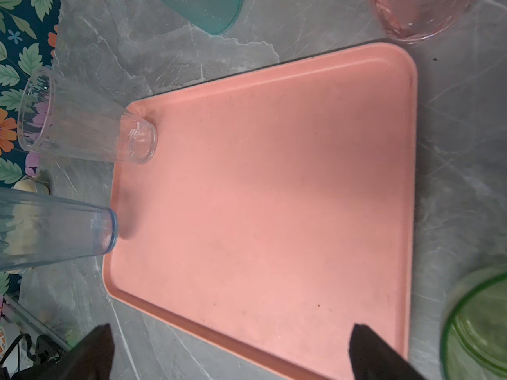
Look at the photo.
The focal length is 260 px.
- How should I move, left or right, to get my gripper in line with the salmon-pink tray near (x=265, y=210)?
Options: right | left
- right
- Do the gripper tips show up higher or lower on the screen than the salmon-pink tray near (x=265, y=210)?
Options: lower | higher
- lower
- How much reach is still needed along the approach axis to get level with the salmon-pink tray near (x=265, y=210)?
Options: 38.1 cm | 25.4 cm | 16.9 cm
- 16.9 cm
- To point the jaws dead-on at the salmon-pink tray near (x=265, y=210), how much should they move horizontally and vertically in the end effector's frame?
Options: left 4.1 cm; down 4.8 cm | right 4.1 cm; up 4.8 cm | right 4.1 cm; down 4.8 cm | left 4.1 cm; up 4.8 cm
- right 4.1 cm; down 4.8 cm
